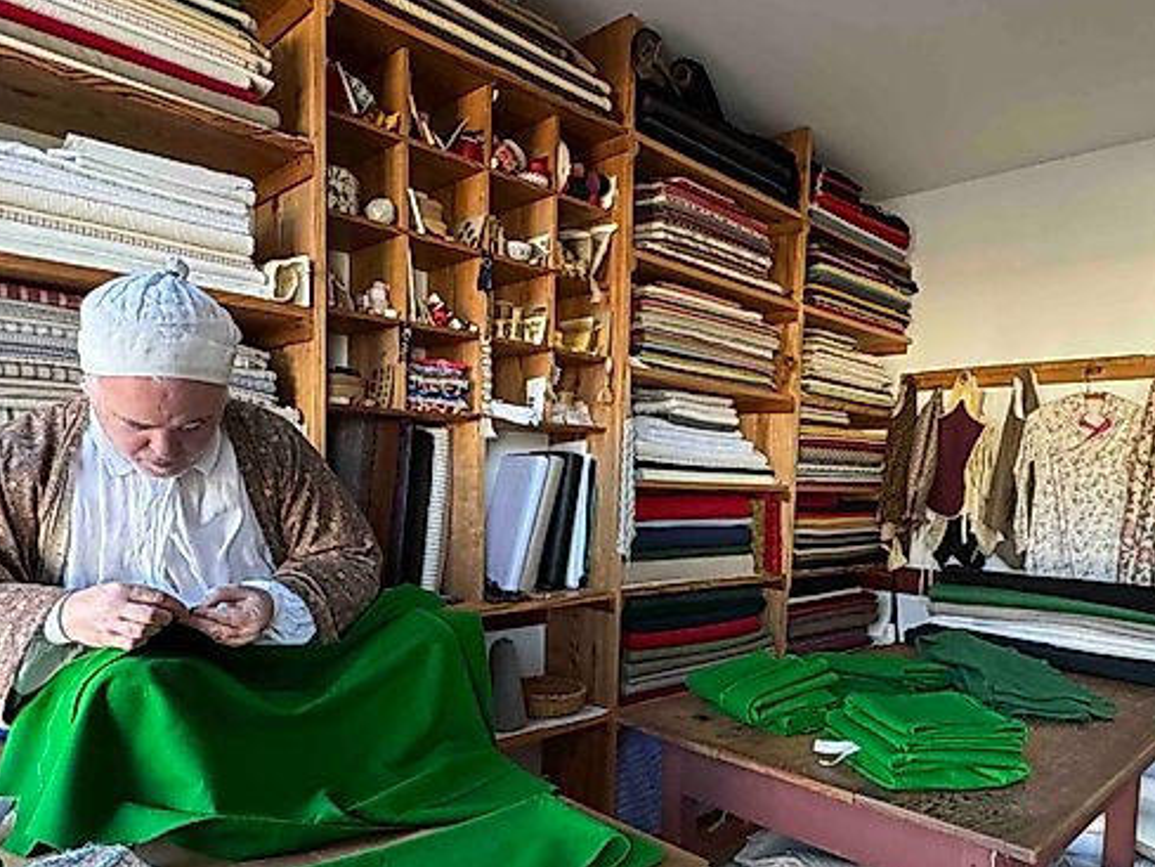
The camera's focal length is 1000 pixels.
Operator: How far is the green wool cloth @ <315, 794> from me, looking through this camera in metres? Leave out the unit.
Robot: 1.27
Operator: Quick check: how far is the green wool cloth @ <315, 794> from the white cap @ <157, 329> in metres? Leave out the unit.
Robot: 0.65
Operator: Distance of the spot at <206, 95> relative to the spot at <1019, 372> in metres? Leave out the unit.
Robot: 2.64
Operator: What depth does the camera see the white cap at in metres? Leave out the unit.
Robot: 1.35
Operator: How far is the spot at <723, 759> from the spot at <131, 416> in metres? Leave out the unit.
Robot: 1.06
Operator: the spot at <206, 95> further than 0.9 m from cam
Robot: yes
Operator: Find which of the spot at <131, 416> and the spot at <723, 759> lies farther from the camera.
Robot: spot at <723, 759>
